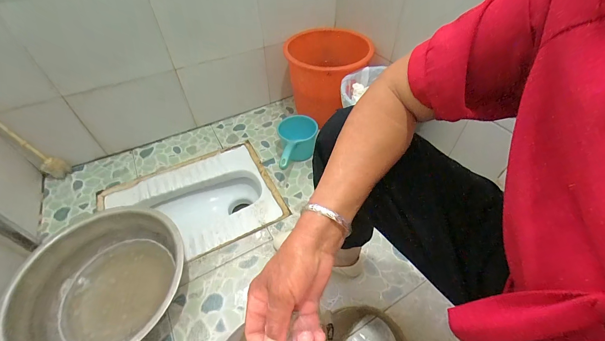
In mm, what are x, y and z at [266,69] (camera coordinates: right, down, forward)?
(-171, -487, 1299)

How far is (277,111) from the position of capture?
1151 millimetres

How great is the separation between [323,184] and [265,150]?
741 mm

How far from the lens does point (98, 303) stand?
62.5 centimetres

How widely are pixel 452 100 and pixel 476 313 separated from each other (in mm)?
189

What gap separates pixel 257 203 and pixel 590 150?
2.562ft

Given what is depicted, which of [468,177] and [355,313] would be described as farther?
[355,313]

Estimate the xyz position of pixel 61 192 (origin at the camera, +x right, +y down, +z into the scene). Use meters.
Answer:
(-0.803, 0.073, 0.900)

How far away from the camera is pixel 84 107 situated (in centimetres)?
86.8

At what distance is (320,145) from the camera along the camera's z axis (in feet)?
1.413

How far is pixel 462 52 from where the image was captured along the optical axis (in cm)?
23.2

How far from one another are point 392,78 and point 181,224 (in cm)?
89.0

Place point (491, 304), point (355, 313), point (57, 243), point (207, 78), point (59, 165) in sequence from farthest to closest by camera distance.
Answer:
point (207, 78) > point (59, 165) > point (57, 243) > point (355, 313) > point (491, 304)

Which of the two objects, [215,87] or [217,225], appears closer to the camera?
[217,225]

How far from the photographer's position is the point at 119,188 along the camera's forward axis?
2.963ft

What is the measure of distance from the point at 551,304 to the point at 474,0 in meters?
0.741

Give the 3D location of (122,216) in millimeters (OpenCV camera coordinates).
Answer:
(-481, 122, 721)

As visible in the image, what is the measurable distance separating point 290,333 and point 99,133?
1.021 metres

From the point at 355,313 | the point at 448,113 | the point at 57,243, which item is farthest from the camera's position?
the point at 57,243

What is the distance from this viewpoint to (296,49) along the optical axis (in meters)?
1.041

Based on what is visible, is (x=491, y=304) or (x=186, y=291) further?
(x=186, y=291)

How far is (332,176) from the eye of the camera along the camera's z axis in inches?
11.52

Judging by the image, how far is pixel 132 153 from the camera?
3.313 feet
